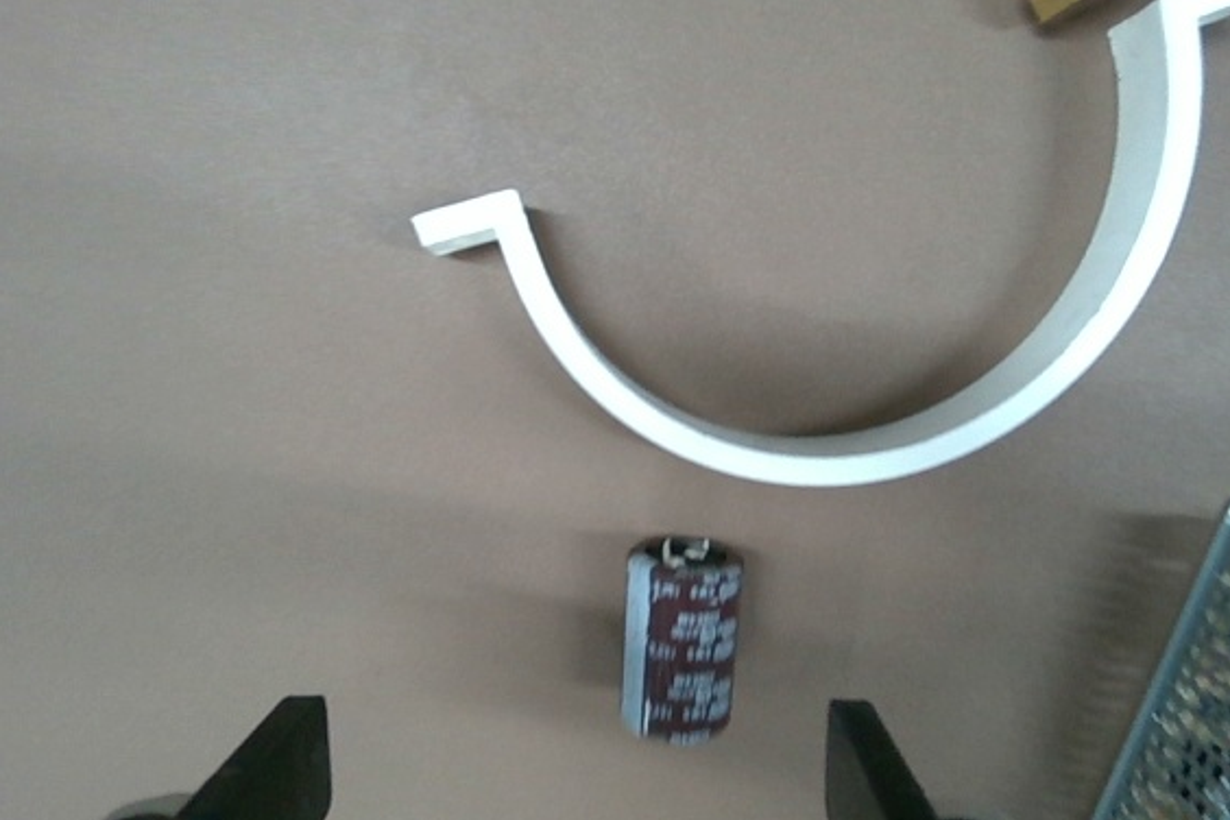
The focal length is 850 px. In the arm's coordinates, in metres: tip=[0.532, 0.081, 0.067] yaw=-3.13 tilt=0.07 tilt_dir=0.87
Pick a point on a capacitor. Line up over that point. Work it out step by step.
Capacitor: pixel (683, 579)
Where the gripper would land: (606, 609)
Offset right in the image ~ 0.022 m
Offset up in the image ~ 0.017 m
Image right, in the arm's axes = (cos(yaw), sin(yaw)) = (cos(-3.13), sin(-3.13)) = (-1.000, -0.012)
Image up, in the arm's axes = (-sin(yaw), cos(yaw)) = (0.012, -1.000)
Move = offset right * image right + offset up * image up = 0.022 * (-1.000, -0.012) + 0.017 * (0.012, -1.000) = (-0.022, -0.017) m
Target = tip + move = (0.532, 0.081) + (-0.022, -0.017) = (0.510, 0.064) m
Length of the move = sqrt((-0.022)**2 + (-0.017)**2) = 0.028 m
Lined up already (within 0.02 m)? 0.028 >= 0.02, so no
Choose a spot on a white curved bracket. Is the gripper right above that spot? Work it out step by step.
White curved bracket: pixel (1159, 40)
Where the gripper would land: (606, 609)
Offset right in the image ~ 0.129 m
Offset up in the image ~ 0.140 m
Image right, in the arm's axes = (cos(yaw), sin(yaw)) = (cos(-3.13), sin(-3.13)) = (-1.000, -0.012)
Image up, in the arm's axes = (-sin(yaw), cos(yaw)) = (0.012, -1.000)
Move = offset right * image right + offset up * image up = 0.129 * (-1.000, -0.012) + 0.140 * (0.012, -1.000) = (-0.127, -0.142) m
Target = tip + move = (0.532, 0.081) + (-0.127, -0.142) = (0.405, -0.061) m
Length of the move = sqrt((-0.127)**2 + (-0.142)**2) = 0.191 m
Lined up (within 0.02 m)? 0.191 >= 0.02, so no
